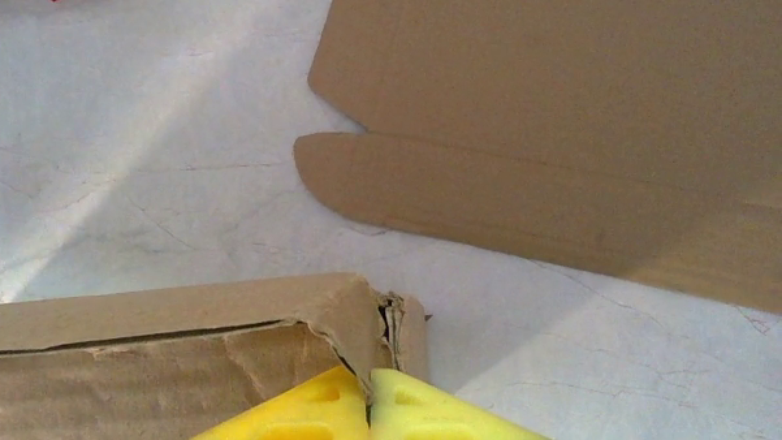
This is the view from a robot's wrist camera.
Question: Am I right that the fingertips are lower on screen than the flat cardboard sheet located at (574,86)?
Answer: yes

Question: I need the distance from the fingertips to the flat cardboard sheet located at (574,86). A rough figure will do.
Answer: 0.24 meters

